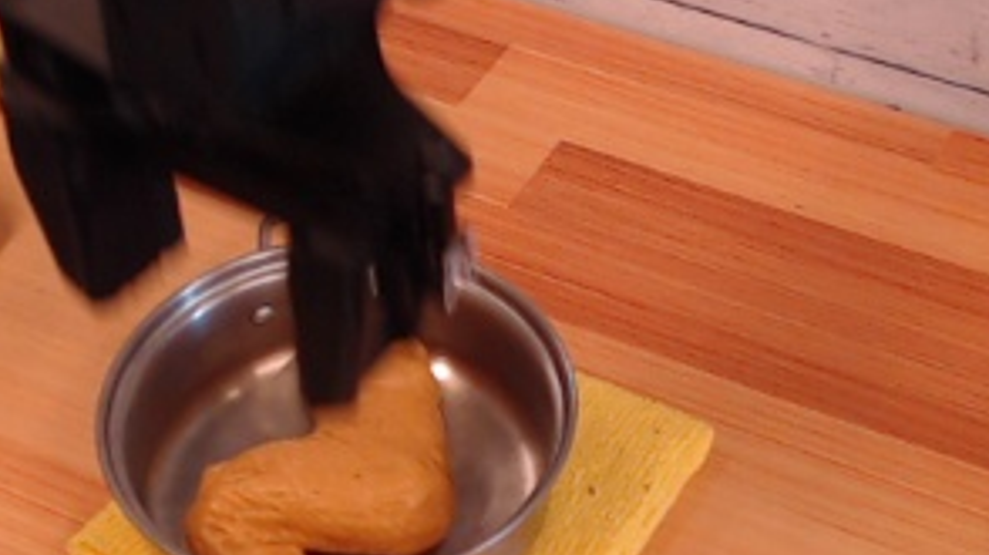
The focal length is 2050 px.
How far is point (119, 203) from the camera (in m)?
0.39
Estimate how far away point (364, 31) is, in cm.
35.6
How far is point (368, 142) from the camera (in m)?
0.34
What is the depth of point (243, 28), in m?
0.33
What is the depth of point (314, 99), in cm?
34.4
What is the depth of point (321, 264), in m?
0.35
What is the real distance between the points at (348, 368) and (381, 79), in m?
0.05
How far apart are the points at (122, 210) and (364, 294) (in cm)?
6.9
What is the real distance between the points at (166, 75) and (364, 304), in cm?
5.1
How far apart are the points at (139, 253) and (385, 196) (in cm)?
8.1
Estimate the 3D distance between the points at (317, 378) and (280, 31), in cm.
6.6
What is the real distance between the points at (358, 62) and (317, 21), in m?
0.01
